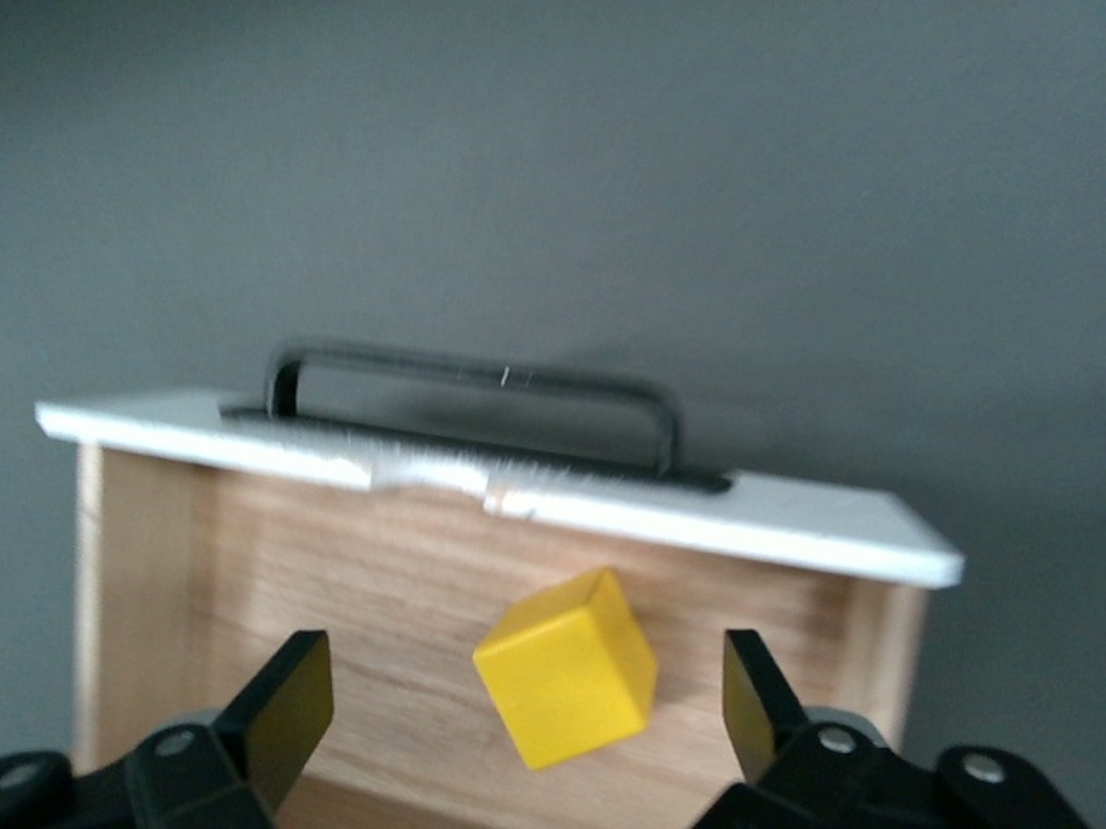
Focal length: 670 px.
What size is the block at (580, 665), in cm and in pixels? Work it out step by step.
Physical size ≈ 6.5 cm
Edge pixels: (497, 706), (643, 635)
Apparent size = √((643 − 497)² + (706 − 635)²) = 162 px
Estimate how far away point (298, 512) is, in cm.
30.3
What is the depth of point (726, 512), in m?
0.21
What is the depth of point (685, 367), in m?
0.37
